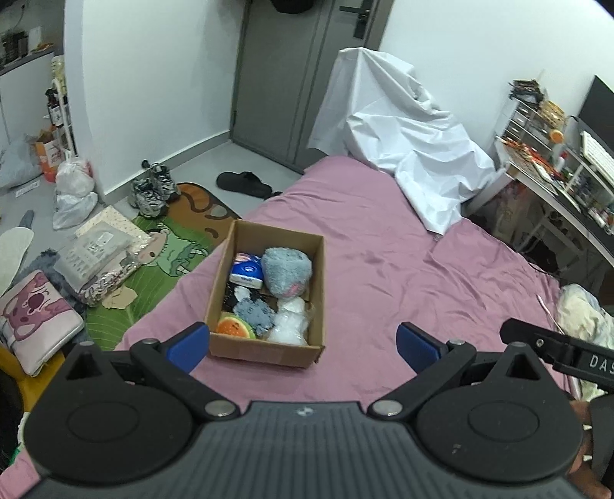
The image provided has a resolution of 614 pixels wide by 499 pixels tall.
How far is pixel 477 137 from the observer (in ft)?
3.084

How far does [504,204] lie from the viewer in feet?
2.992

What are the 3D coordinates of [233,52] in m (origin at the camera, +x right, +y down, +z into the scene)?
(-0.382, -1.091, 1.217)

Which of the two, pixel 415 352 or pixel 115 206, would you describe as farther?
pixel 115 206

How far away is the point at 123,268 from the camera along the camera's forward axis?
33.95 inches

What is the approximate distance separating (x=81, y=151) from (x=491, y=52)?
1764mm

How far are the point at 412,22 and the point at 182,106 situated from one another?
112.4cm

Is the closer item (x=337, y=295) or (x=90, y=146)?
(x=337, y=295)

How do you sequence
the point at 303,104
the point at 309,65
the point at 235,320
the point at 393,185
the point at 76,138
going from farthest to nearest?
the point at 303,104
the point at 309,65
the point at 76,138
the point at 393,185
the point at 235,320

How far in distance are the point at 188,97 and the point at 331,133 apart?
80.3 centimetres

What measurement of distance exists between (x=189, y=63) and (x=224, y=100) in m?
0.373

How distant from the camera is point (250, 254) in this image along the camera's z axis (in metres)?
0.482

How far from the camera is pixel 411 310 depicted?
48.7 cm

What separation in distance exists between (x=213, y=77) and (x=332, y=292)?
133.8 cm

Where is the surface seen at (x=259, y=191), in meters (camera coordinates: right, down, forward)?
(-0.207, -0.298, 1.294)

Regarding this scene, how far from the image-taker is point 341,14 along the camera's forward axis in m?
0.904

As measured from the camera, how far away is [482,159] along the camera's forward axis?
0.749 meters

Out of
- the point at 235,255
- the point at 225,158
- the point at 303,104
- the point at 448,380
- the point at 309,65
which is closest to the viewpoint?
the point at 448,380

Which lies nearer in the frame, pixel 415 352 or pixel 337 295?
pixel 415 352

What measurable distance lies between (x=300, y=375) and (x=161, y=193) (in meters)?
1.039

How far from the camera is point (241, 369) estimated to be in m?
0.376

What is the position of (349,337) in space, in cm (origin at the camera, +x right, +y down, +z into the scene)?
(7.2, 13.1, 44.1)

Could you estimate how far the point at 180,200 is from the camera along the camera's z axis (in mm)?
1197
